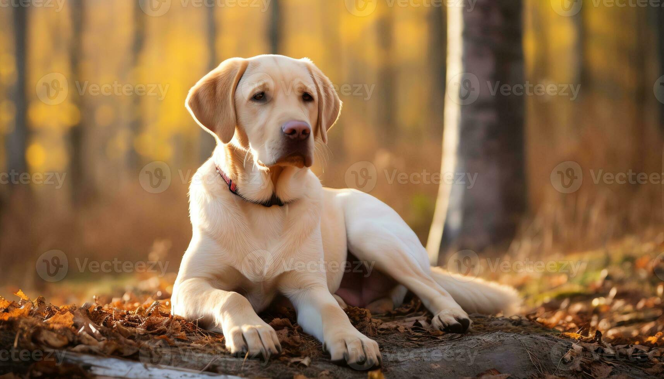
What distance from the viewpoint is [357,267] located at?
145 inches

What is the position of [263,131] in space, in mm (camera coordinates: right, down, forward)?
(-379, -320, 2773)

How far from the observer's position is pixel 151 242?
356 inches

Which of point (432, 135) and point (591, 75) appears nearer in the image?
point (432, 135)

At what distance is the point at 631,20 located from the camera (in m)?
16.8

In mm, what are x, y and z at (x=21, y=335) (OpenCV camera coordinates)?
(-1272, 597, 2057)

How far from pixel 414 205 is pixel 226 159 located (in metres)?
5.66

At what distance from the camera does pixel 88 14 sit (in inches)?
660

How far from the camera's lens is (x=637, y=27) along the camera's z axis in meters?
15.9

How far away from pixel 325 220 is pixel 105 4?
68.9ft

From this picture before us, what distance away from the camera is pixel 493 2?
18.9 ft

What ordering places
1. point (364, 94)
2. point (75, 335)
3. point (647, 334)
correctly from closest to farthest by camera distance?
point (75, 335), point (647, 334), point (364, 94)

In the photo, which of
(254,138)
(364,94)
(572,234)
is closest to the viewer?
(254,138)

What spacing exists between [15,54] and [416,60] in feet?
55.1

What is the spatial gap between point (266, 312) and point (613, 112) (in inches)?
337

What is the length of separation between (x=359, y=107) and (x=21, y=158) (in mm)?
16101

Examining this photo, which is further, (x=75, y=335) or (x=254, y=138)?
(x=254, y=138)

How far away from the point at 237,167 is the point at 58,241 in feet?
23.3

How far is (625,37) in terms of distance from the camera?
1778 cm

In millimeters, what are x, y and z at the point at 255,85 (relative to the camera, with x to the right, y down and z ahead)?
(-436, -591, 2854)

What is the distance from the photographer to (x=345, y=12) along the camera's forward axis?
60.3 feet

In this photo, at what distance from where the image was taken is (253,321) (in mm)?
2332

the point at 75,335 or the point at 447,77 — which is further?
the point at 447,77
